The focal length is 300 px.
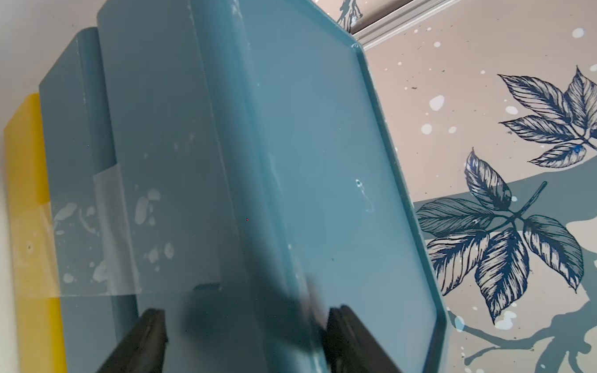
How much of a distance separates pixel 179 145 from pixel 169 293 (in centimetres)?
5.0

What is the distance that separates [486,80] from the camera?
729 mm

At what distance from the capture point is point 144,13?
0.349 feet

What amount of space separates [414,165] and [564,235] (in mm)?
284

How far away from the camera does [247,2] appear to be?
11.6 centimetres

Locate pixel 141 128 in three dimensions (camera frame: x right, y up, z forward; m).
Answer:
(-0.063, 0.022, 0.110)

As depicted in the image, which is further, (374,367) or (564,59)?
(564,59)

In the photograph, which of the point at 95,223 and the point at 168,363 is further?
the point at 95,223

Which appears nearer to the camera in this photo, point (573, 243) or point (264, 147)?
point (264, 147)

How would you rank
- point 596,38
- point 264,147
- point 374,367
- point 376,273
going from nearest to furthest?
point 374,367 → point 264,147 → point 376,273 → point 596,38

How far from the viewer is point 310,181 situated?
0.128 metres

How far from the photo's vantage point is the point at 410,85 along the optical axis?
805 millimetres

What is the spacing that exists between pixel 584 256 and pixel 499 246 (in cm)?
12.2

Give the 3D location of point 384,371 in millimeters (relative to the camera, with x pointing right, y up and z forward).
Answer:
(18, -38, 76)

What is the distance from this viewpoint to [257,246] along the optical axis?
9.0cm

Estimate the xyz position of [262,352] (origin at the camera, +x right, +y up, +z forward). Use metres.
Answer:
(-0.011, -0.043, 0.089)

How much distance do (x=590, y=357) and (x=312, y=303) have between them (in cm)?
80.8

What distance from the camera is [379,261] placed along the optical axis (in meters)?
0.180

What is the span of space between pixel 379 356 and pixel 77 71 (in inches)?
6.57

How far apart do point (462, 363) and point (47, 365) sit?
0.829 meters

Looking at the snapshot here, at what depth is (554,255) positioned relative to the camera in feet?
2.277

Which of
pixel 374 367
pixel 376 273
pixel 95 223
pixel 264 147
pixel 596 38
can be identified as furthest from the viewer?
pixel 596 38

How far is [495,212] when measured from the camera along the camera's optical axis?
0.734m
